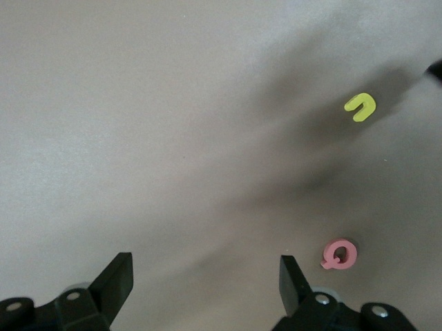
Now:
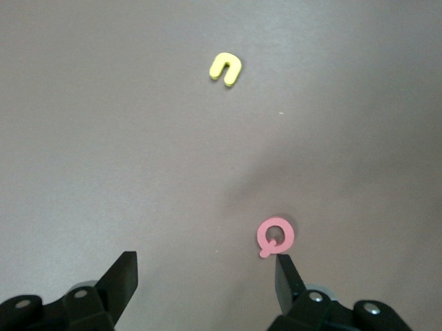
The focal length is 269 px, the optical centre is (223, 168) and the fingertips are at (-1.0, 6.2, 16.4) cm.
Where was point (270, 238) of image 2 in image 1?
[335, 255]
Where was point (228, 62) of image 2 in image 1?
[365, 103]
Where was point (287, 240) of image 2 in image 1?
[350, 259]
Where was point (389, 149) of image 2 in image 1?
out of view
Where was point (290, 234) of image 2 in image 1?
[353, 255]
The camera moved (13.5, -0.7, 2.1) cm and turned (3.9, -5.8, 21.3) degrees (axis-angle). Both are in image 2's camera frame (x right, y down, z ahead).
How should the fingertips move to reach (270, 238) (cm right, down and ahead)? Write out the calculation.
Match in image 1: (335, 255)
Lens distortion: small
Corrected for the turn = (335, 255) rotated by (-3.9, 5.8, -21.3) degrees = (400, 225)
Shift in x = 400 - 270 = 130 px
Pixels from centre = 400 - 223 = 177 px
Depth = (focal length × move right - pixels from centre × move ahead) / shift = (269 × 13.5 - 177 × 2.1) / 130 = (3631.5 - 371.7) / 130 = 3259.8 / 130 = 25.1 cm
Right of the camera = (x - centre x) × depth / focal length = (270 - 223) × 25.1 / 269 = 4.4 cm
Down from the camera = (y - centre y) × depth / focal length = (238 - 168) × 25.1 / 269 = 6.5 cm
Offset = (right, down, depth) - fingertips = (4.4, 6.5, 25.1) - (-1.0, 6.2, 16.4) = (5.4, 0.3, 8.7) cm
If I closed now, would that point be between the fingertips? no
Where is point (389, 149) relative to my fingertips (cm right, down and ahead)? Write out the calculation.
Match in image 1: out of view, so can't triangulate
Depth ≈ 23.2 cm
Right of the camera ≈ 14.6 cm
Down from the camera ≈ -1.7 cm
Offset = (right, down, depth) - fingertips = (14.6, -1.7, 23.2) - (-1.0, 6.2, 16.4) = (15.6, -7.9, 6.8) cm
If I closed now, would that point be between the fingertips? no
